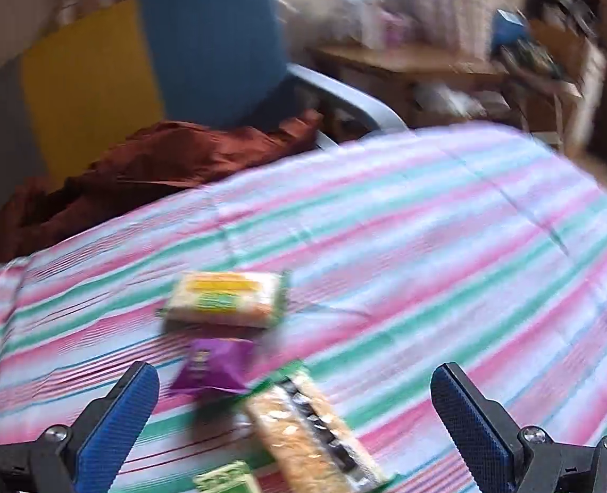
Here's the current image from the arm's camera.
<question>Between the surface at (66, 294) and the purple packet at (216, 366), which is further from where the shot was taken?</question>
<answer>the surface at (66, 294)</answer>
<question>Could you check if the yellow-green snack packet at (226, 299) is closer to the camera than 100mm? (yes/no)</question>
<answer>no</answer>
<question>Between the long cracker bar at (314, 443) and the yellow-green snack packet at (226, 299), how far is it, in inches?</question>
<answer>~5.3in</answer>
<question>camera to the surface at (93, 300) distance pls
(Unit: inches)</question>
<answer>~11.5in</answer>
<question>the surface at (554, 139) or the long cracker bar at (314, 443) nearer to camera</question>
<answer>the long cracker bar at (314, 443)</answer>
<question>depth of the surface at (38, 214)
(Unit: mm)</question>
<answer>~464mm</answer>
